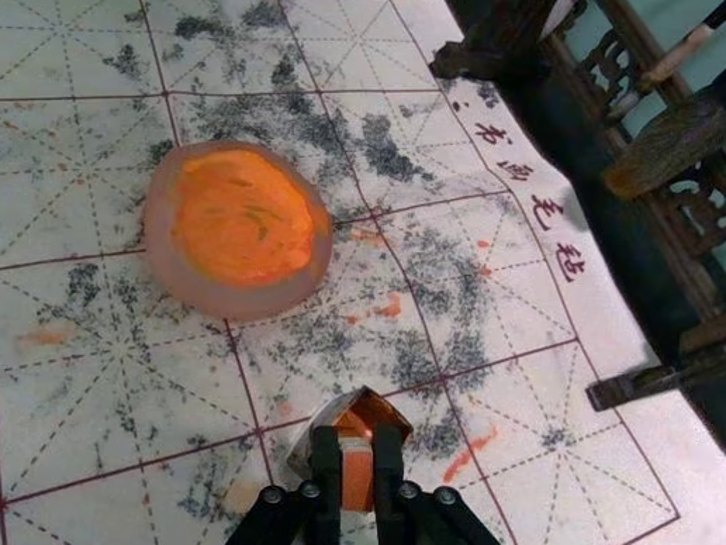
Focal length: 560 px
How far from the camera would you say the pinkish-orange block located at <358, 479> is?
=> 149 mm
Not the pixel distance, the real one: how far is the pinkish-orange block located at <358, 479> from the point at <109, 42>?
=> 293 mm
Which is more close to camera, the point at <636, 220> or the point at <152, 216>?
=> the point at <152, 216>
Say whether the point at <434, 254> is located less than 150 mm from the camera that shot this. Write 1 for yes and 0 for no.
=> 0
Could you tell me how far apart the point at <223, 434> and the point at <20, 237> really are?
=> 130 mm
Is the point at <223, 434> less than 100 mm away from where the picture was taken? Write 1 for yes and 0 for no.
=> 0
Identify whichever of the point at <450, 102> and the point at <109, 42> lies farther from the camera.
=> the point at <450, 102>
